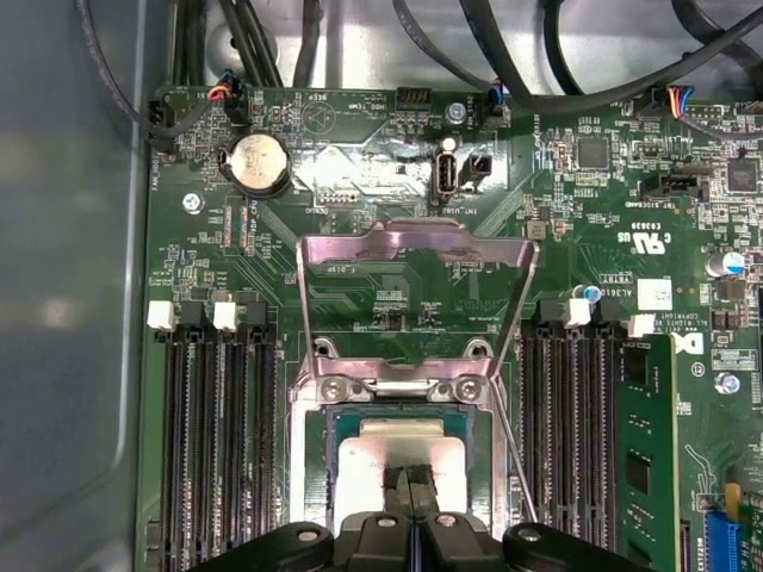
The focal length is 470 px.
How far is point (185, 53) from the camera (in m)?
0.188
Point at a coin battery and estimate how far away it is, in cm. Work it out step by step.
Pixel: (258, 162)
Opposite edges: (242, 137), (272, 197)
Apparent size = sqrt((272 - 242)^2 + (197 - 137)^2) = 67 px
Physical size: about 2.3 cm
Depth = focal length * physical size / apparent size = 470 * 2.3 / 67 = 16.1 cm
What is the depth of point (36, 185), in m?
0.114
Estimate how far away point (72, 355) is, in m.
0.130
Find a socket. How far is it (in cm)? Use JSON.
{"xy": [404, 383], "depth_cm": 16.3}
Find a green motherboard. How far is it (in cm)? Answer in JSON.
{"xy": [192, 256], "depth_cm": 16.8}
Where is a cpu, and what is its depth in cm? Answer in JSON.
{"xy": [364, 454], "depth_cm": 15.8}
